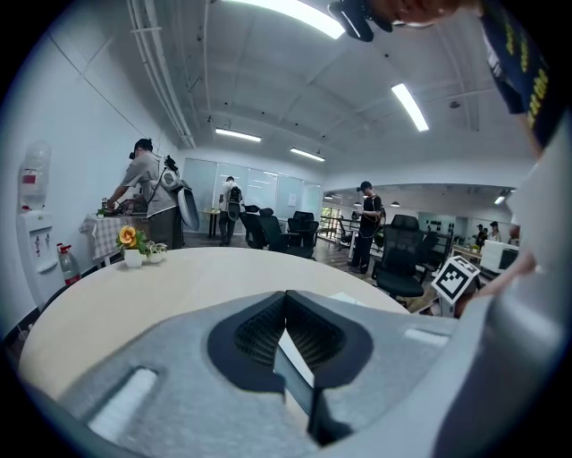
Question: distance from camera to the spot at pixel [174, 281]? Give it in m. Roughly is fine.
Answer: 0.32

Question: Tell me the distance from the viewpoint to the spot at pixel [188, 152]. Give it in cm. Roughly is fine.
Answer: 338

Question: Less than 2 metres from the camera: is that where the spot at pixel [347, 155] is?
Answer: no

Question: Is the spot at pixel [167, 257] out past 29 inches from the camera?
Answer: no

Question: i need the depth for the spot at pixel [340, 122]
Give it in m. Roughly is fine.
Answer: 3.12

